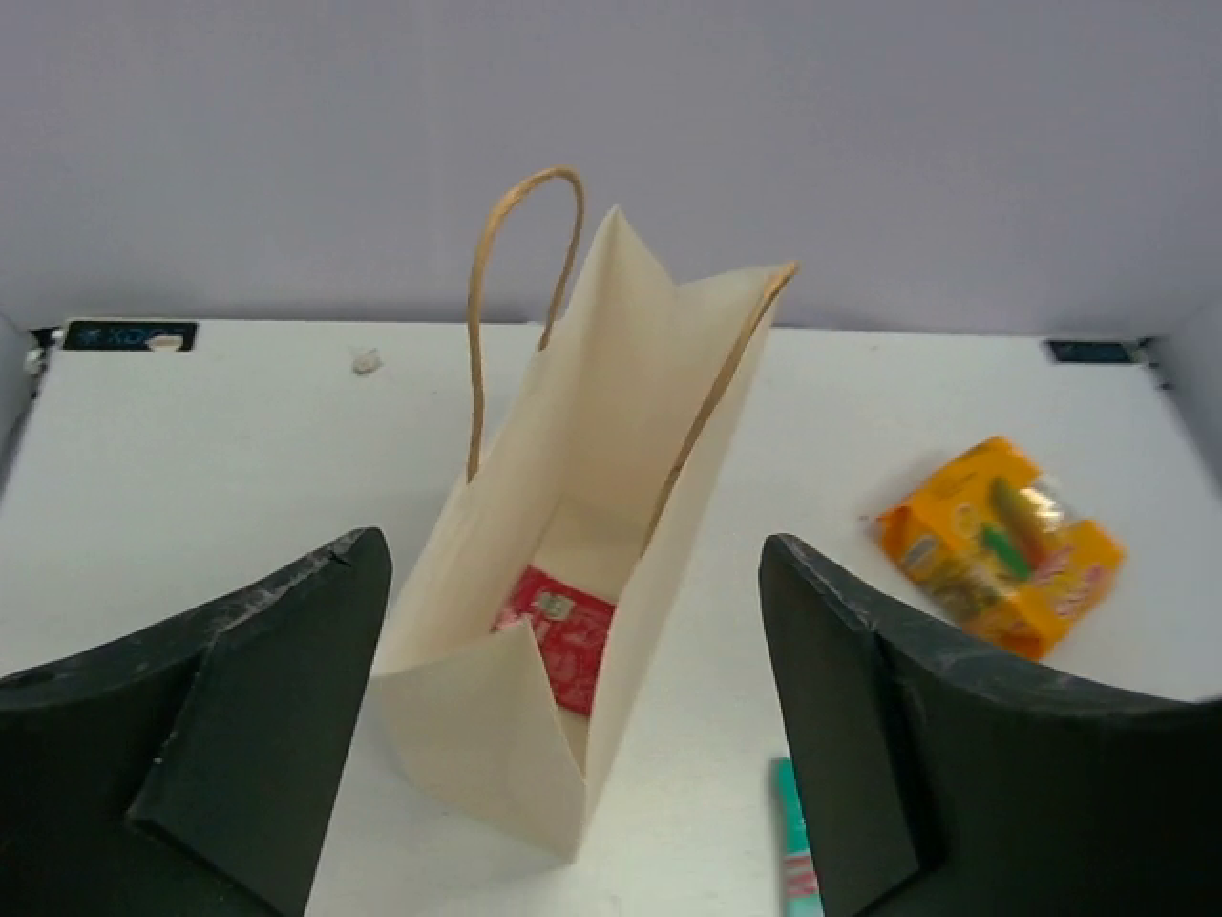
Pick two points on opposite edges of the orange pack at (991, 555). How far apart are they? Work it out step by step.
True size ≈ 13.9 cm
Edges: (943, 607), (1054, 491)
Size in pixels = √((1054 - 943)² + (607 - 491)²) = 161 px
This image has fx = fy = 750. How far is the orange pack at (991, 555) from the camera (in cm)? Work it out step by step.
Depth = focal length · true size / size in pixels = 750 · 13.9 / 161 = 64.8 cm
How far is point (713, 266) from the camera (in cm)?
70.2
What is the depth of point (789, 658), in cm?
13.0
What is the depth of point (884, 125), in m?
0.58
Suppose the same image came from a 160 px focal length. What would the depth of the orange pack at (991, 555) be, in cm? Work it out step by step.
Depth = focal length · true size / size in pixels = 160 · 13.9 / 161 = 13.8 cm
